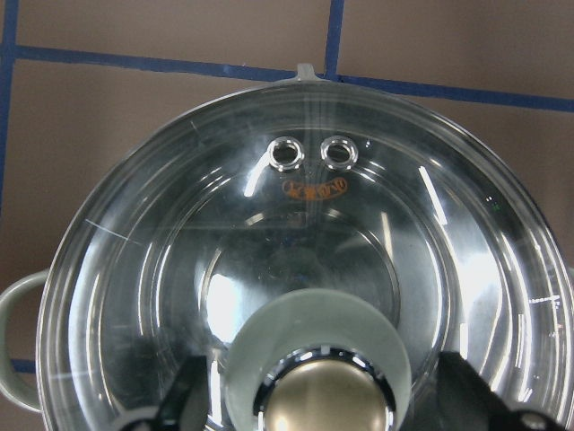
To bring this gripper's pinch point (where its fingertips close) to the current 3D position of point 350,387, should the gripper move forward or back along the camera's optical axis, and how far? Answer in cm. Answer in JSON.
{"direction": "back", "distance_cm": 3.5}

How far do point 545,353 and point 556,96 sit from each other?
226 millimetres

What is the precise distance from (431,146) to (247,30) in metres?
0.195

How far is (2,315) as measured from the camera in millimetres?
192

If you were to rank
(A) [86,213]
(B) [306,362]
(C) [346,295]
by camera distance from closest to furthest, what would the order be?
1. (B) [306,362]
2. (C) [346,295]
3. (A) [86,213]

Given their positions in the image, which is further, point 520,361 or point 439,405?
point 520,361

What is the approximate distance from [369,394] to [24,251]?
293 millimetres

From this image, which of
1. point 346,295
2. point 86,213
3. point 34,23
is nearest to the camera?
point 346,295

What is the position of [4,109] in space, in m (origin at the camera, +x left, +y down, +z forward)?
(0.216, -0.078, 0.309)

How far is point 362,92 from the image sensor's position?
6.94 inches

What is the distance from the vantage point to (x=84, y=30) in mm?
308

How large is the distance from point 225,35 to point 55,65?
12.9 cm

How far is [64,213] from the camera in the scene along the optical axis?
12.27 inches

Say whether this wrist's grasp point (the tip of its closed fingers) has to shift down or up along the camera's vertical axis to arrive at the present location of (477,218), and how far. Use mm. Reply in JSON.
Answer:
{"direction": "up", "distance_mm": 57}

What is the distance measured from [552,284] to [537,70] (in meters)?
0.210

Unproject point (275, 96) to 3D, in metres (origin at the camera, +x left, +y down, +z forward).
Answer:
(0.007, -0.050, 0.178)

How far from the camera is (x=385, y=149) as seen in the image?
0.187m

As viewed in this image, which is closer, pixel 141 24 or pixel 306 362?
pixel 306 362

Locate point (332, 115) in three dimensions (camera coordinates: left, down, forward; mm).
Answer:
(-17, -43, 181)

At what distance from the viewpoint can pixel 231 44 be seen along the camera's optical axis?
1.021 ft

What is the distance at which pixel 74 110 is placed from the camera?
309 millimetres

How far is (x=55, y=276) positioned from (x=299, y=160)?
116 mm

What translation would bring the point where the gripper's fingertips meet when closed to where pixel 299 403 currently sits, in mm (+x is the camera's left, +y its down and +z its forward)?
(9, -3, -35)

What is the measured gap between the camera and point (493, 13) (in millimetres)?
317

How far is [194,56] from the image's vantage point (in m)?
0.311

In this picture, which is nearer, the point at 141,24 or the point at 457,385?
the point at 457,385

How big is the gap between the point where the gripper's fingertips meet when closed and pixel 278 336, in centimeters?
3.3
